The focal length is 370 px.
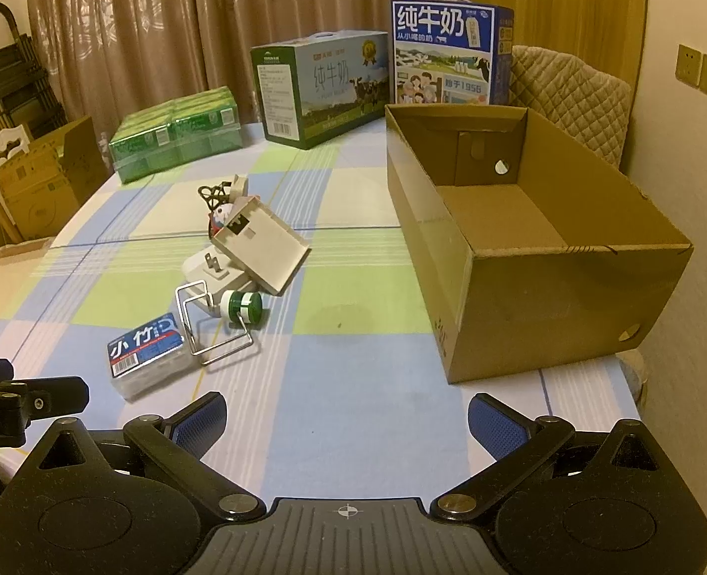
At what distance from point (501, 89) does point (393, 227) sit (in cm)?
40.5

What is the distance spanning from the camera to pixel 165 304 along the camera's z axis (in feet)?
1.241

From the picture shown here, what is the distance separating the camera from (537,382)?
0.283 meters

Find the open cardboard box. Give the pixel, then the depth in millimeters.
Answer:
(538, 256), 206 millimeters

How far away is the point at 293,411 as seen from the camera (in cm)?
28.0

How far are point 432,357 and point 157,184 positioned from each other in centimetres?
58.8

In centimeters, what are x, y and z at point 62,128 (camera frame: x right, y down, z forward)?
(-111.6, -63.7, 101.5)

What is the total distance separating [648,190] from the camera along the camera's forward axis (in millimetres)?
699

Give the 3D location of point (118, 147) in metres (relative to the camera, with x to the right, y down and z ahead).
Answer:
(-0.447, -0.274, 0.578)

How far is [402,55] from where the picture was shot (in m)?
0.647

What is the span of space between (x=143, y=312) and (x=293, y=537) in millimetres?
393

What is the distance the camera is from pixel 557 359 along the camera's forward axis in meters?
0.282

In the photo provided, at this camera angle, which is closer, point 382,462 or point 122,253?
point 382,462

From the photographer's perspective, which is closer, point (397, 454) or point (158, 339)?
point (397, 454)

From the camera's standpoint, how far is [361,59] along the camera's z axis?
650 mm

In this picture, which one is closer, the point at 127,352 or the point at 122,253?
the point at 127,352

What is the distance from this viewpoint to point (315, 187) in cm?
54.9

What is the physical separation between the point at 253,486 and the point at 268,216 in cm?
29.2
